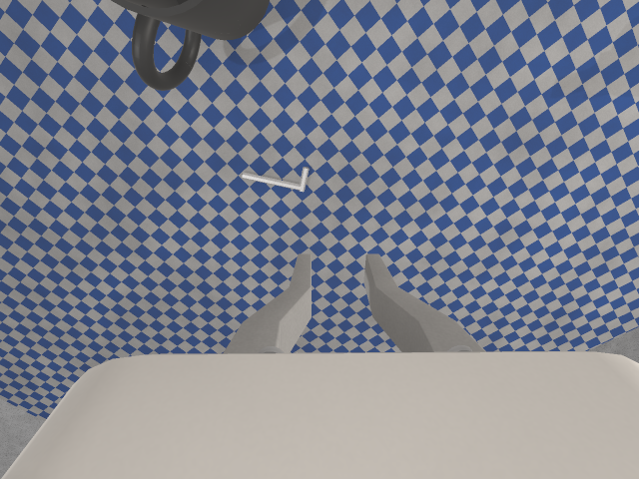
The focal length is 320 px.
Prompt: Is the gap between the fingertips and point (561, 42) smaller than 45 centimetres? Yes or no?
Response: Yes

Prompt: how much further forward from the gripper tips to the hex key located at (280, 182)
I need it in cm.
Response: 17.7 centimetres

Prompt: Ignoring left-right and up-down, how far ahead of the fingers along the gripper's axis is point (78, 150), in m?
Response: 0.186 metres

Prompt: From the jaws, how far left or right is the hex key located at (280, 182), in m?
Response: 0.037 metres left

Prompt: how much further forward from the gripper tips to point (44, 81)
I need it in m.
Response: 0.187 metres

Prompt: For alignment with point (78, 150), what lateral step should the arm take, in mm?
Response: 208 millimetres left

